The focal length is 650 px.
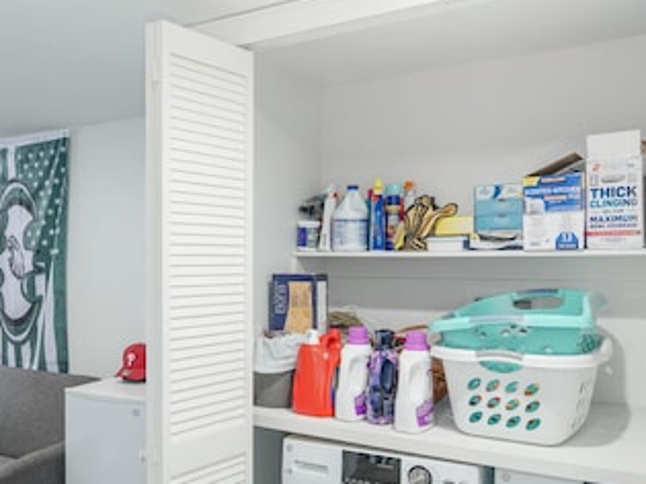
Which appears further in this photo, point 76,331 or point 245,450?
point 76,331

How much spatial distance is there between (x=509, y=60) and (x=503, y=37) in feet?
0.80

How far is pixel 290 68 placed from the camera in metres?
2.65

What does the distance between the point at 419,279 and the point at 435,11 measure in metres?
1.10

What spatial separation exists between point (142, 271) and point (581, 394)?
2321mm

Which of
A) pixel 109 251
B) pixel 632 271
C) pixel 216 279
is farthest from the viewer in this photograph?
pixel 109 251

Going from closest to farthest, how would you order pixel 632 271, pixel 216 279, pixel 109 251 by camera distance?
pixel 216 279
pixel 632 271
pixel 109 251

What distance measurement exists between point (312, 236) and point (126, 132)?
1.51 metres

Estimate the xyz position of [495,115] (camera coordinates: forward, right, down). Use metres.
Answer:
(2.66, 0.63, -0.46)

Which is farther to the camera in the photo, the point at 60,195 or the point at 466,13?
the point at 60,195

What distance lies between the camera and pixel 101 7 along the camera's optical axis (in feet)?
6.70

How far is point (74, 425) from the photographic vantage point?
2854 mm

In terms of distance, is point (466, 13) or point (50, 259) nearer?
point (466, 13)

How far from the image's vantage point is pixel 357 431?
2.02 meters

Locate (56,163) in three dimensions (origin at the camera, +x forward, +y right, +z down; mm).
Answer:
(3708, -1571, -468)

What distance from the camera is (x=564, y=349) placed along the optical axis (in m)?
1.87

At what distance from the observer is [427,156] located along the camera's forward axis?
2765 millimetres

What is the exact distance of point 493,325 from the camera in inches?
76.6

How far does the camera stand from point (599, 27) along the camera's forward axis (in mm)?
2379

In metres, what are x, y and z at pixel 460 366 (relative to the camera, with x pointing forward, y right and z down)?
(1.96, 0.39, 0.37)

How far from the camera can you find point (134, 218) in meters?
3.54

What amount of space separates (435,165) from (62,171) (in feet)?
7.14

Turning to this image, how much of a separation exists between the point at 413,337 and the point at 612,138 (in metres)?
0.83
